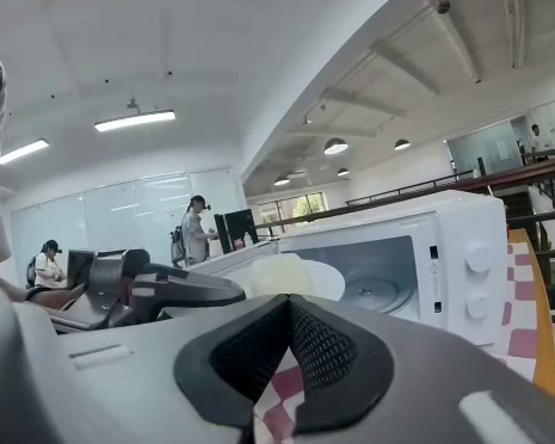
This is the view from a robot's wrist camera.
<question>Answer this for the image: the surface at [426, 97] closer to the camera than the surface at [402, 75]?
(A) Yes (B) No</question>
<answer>B</answer>
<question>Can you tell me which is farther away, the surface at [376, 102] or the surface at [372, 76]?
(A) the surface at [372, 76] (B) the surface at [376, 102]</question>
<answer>B</answer>
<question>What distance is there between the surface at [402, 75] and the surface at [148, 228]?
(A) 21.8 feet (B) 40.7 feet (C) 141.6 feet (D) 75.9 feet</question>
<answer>A</answer>
